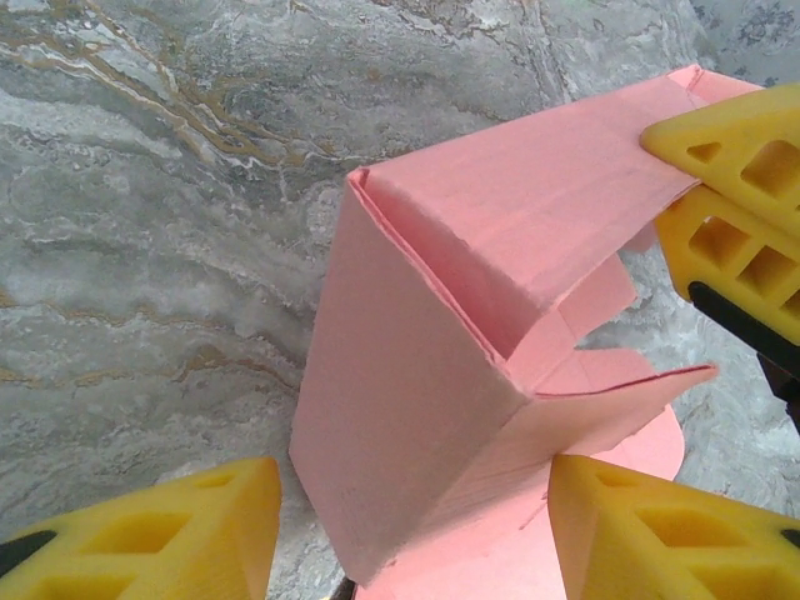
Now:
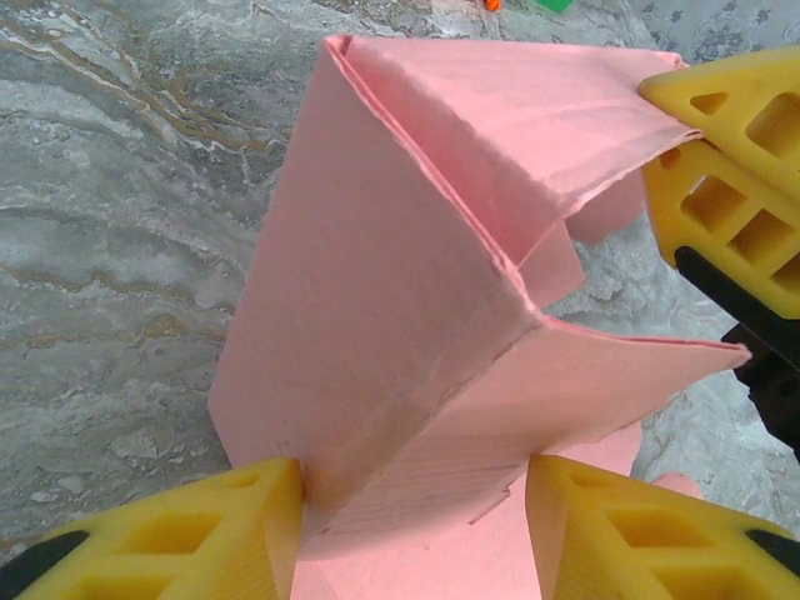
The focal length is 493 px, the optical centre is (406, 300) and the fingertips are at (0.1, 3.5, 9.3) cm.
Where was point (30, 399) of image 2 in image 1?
[80, 439]
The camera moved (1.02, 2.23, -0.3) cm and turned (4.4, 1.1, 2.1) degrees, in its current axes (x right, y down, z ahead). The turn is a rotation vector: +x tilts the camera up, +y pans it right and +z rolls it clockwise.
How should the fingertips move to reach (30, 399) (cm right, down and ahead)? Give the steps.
Same point in image 1: (80, 439)
Lens distortion: small
Corrected for the turn = (80, 439) rotated by (-4.4, -1.1, -2.1) degrees = (64, 496)
Disparity in y = 496 − 399 = 97 px
Pixels from centre = 496 − 300 = 196 px
Depth = (focal length × move down − pixels from centre × move ahead) / disparity = (493 × 2.23 − 196 × (-0.3)) / 97 = (1099.39 − (-58.8)) / 97 = 1158.19 / 97 = 11.9 cm
Right of the camera = (x − centre x) × depth / focal length = (30 − 406) × 11.9 / 493 = -9.1 cm
Down from the camera = (y − centre y) × depth / focal length = (399 − 300) × 11.9 / 493 = 2.4 cm
Offset = (right, down, depth) − fingertips = (-9.1, 2.4, 11.9) − (0.1, 3.5, 9.3) = (-9.2, -1.1, 2.6) cm
Between the fingers? no
